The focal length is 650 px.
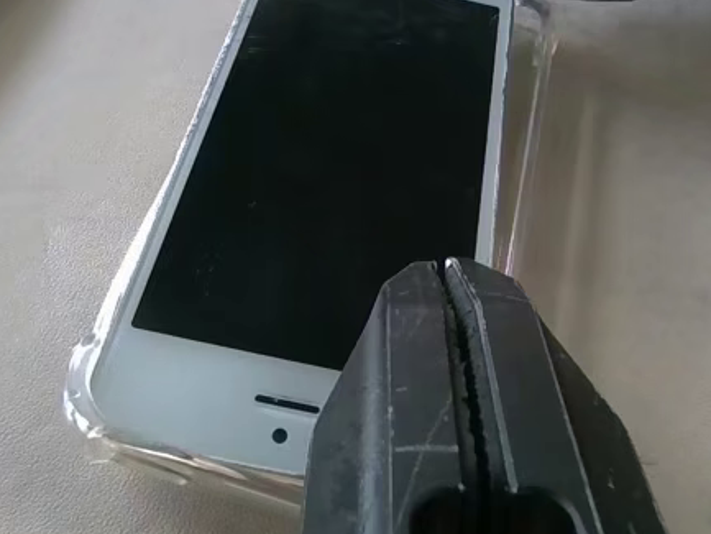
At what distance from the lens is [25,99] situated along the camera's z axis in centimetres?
14.3

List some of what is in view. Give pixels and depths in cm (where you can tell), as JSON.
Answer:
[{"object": "clear plastic phone case", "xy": [527, 127]}, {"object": "white smartphone", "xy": [324, 160], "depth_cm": 11.8}]

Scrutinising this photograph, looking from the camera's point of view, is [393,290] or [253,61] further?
[253,61]

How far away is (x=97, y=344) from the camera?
4.39 inches

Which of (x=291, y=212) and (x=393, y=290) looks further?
(x=291, y=212)

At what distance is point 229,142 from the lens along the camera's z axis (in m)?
0.118

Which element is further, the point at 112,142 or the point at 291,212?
the point at 112,142

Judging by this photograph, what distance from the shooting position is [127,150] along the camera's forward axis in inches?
5.34

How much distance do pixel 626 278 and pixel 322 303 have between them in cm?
6.2

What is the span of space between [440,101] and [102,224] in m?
0.070

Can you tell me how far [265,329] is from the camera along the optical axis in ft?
0.335

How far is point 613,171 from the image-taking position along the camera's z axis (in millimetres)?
137

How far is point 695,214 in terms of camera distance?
133 mm

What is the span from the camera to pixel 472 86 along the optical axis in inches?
5.04

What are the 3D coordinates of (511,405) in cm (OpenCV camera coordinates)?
(1.5, 1.3, 6.2)

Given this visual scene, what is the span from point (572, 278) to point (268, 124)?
0.065 metres

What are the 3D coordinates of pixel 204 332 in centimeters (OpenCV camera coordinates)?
(-2.3, 1.0, 10.1)
